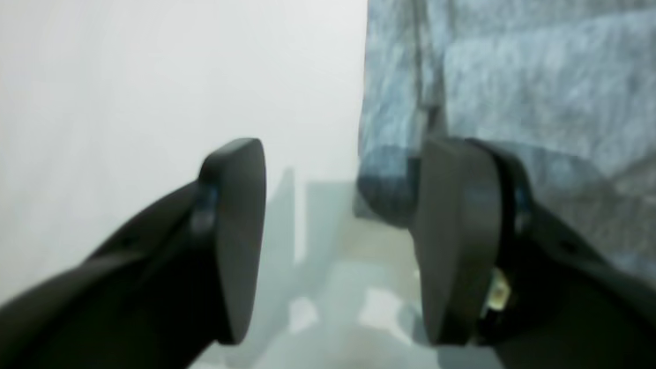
What's the depth to the shirt at (652, 77)?
a) 18.1cm b) 25.8cm c) 12.7cm d) 9.0cm

c)

What's the front-to-back distance from pixel (562, 62) to pixel (26, 280), relative to the camera?
a) 3.7cm b) 7.1cm c) 13.7cm

c)

Under 8cm from the camera, pixel (236, 6)?
a) Yes b) No

b)

Pixel (128, 49) is how far from the camera?
a) 9.4cm b) 20.1cm c) 42.9cm

b)

how far is pixel (85, 41) from the shirt at (652, 77) in real life
a) 29.8cm b) 21.0cm c) 14.8cm

b)

